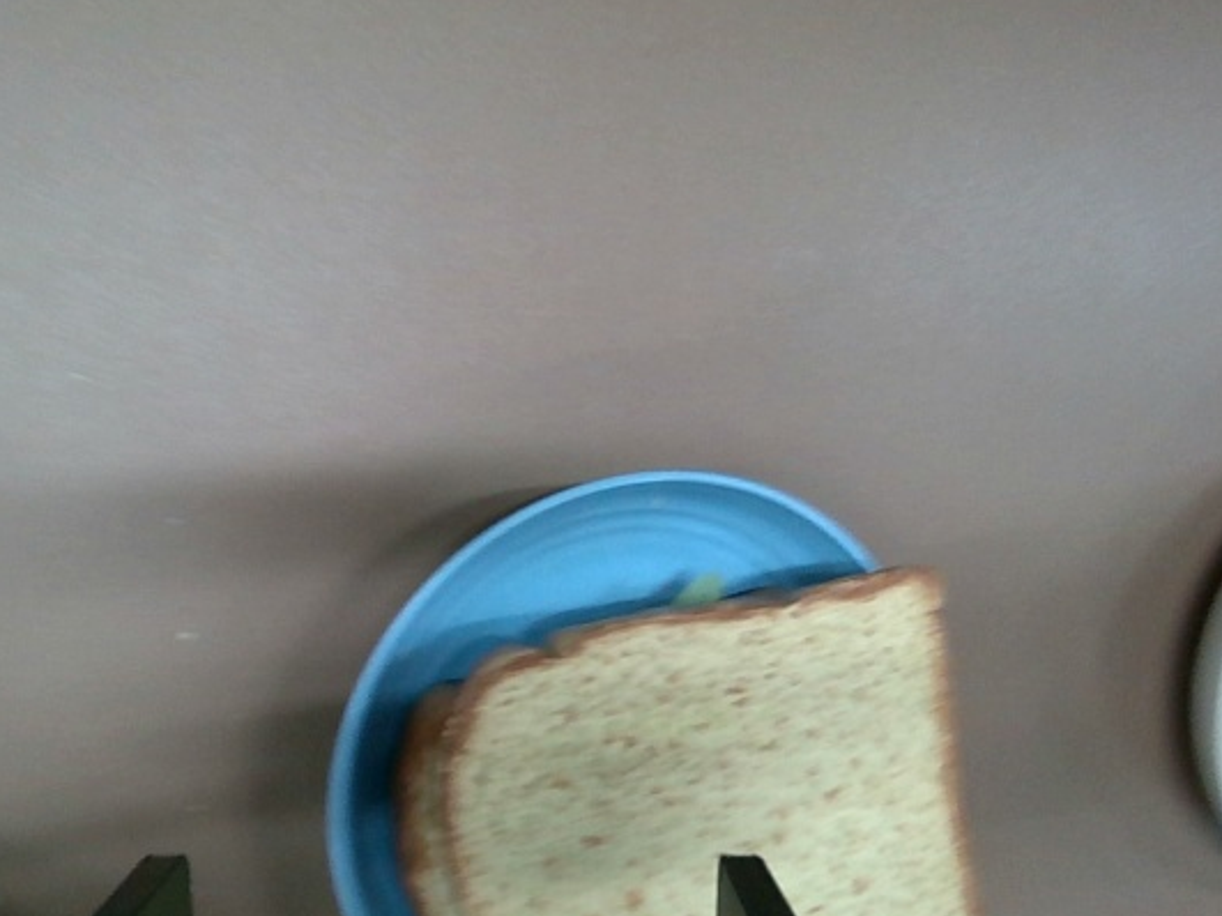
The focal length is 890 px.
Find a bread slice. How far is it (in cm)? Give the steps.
Pixel: (673, 739)
Endpoints: (449, 836), (956, 774)
Apparent size = √((956 - 449)² + (836 - 774)²) = 511 px
Physical size ≈ 14.3 cm
Depth = focal length · physical size / apparent size = 890 · 14.3 / 511 = 24.9 cm
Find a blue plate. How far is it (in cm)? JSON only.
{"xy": [606, 548], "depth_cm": 27.7}
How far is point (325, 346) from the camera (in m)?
0.255
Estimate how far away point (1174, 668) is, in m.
0.361
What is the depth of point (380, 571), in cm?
27.0
